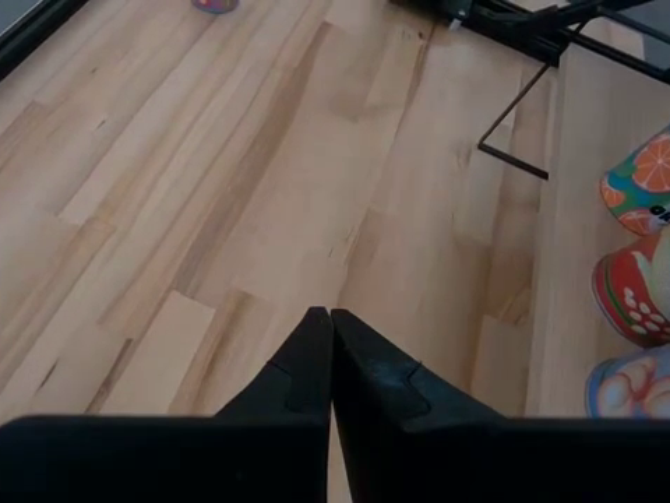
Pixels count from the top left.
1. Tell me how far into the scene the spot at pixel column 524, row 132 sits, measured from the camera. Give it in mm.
602 millimeters
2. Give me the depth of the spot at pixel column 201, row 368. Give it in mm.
356 millimeters
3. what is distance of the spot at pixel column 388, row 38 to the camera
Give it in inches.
24.3 inches
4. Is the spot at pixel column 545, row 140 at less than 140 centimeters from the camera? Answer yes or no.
yes
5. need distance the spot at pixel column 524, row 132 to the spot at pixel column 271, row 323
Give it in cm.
42.3 centimeters
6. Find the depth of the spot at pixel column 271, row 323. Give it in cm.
39.0 centimeters
